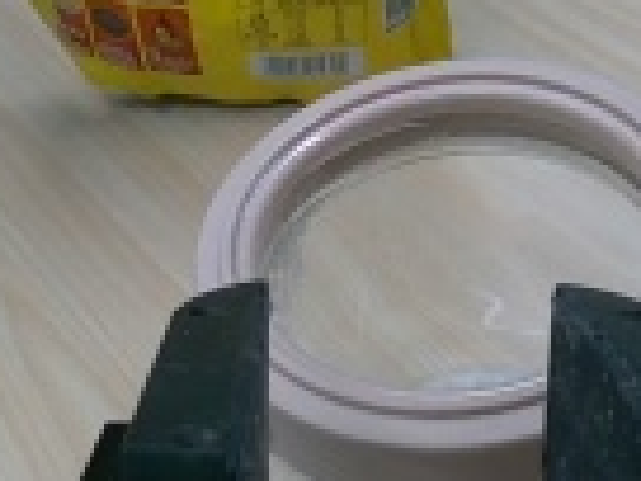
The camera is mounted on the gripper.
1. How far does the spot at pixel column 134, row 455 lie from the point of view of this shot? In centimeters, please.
7.3
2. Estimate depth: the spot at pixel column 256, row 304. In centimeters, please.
10.8
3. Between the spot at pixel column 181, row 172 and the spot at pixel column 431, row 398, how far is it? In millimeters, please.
200
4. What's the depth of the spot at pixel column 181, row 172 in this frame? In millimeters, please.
321
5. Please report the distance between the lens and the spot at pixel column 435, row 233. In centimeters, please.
18.4
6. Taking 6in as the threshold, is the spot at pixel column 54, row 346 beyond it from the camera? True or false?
true
